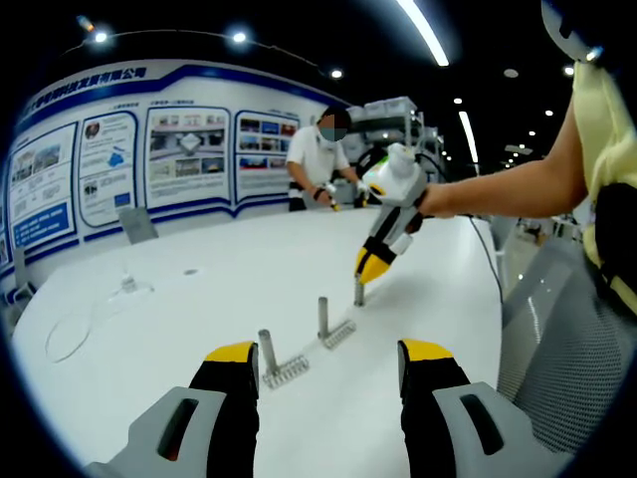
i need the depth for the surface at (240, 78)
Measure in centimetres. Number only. 173.6
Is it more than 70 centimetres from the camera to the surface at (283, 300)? No.
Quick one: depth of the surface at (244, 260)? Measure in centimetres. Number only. 52.4
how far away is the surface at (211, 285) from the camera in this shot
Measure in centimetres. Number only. 38.7
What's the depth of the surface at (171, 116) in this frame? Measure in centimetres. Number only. 137.1
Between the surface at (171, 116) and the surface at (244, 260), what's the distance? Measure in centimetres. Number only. 201.8
